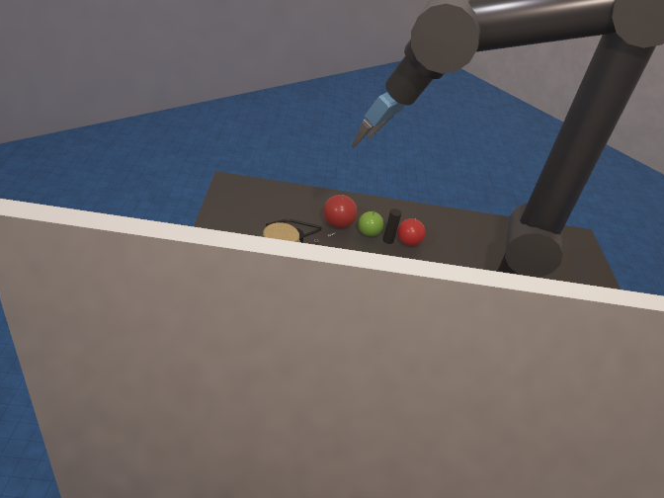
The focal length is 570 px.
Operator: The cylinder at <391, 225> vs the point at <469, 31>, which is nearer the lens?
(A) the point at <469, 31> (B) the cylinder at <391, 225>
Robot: A
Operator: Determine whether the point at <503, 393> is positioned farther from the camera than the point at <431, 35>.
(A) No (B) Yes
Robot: A
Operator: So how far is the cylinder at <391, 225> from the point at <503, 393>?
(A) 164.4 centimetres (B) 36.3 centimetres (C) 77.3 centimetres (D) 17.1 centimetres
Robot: C
